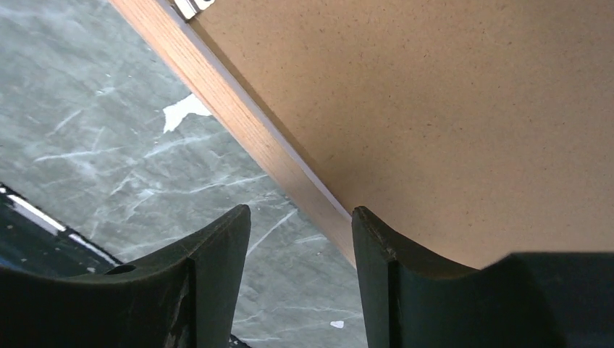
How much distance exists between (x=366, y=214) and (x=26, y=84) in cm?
17.6

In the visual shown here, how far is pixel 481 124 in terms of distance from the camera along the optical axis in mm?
141

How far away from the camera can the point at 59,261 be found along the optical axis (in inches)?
8.26

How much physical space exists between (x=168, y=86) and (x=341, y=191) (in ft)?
0.325

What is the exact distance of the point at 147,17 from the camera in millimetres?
129

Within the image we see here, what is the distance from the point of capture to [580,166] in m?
0.148

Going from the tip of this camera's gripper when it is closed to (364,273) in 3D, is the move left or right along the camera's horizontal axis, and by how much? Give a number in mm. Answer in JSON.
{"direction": "right", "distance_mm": 24}

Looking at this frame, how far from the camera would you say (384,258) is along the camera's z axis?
82 millimetres

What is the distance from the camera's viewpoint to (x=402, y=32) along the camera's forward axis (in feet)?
0.408

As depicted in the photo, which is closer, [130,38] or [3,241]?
[130,38]

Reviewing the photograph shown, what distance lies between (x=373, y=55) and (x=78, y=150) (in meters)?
0.162

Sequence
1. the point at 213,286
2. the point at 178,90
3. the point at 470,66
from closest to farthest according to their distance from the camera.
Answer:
the point at 213,286
the point at 470,66
the point at 178,90

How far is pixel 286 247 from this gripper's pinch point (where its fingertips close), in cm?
5.4

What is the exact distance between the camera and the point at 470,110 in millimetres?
138

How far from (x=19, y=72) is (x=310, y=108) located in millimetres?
142

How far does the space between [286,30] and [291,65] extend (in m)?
0.014

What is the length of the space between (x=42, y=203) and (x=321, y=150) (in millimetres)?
175

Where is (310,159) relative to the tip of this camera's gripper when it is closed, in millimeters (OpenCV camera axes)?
(4, -25, 6)

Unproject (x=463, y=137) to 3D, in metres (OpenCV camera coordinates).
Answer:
(0.069, -0.016, 0.144)

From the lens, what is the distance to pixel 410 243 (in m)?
0.096

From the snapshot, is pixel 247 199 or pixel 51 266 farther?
pixel 51 266

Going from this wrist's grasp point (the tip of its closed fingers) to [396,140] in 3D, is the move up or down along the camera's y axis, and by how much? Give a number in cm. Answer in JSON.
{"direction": "up", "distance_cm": 3.4}

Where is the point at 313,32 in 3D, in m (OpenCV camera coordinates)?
(0.000, -0.056, 0.127)

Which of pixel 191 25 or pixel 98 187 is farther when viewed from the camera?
pixel 98 187

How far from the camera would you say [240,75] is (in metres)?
0.137

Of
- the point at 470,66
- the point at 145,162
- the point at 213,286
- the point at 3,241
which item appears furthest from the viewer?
the point at 3,241

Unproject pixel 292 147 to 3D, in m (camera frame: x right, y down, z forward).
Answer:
(-0.010, -0.012, 0.153)
